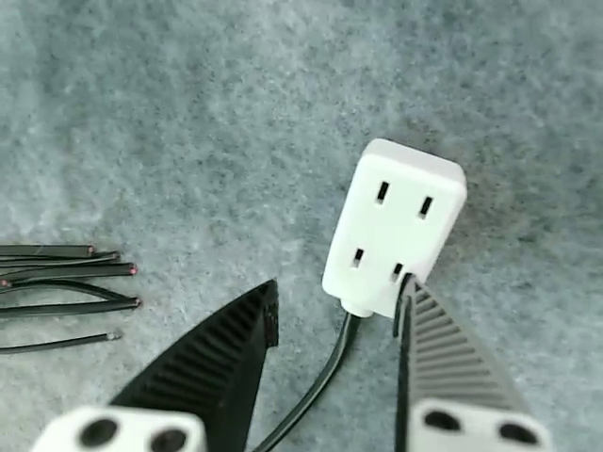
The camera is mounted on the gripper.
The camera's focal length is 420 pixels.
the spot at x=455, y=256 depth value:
5 inches.
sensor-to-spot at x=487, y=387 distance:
3 inches.
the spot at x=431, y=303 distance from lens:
4 inches.
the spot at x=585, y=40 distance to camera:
4 inches.
